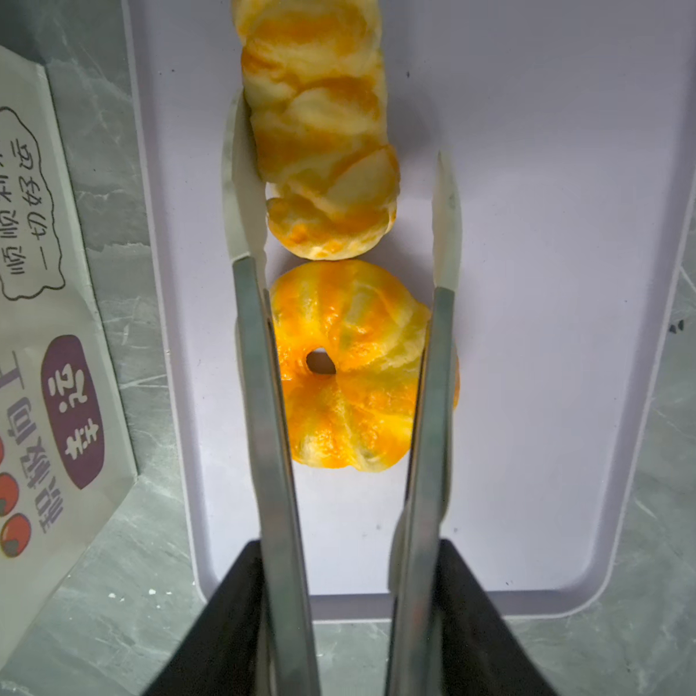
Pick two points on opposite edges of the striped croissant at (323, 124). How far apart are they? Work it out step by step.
Real span ≈ 4.7 cm
Edges: (255, 133), (385, 117)
Span in the image = sqrt((385 - 255)^2 + (133 - 117)^2) = 131 px
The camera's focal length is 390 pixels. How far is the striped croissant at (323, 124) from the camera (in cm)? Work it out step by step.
Distance from the camera = focal length * real span / span in the image = 390 * 4.7 / 131 = 14.0 cm
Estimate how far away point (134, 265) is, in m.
0.208
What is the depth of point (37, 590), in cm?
15.8
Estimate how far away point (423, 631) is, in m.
0.075
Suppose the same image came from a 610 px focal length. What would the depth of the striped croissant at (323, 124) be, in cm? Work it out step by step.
Distance from the camera = focal length * real span / span in the image = 610 * 4.7 / 131 = 21.9 cm
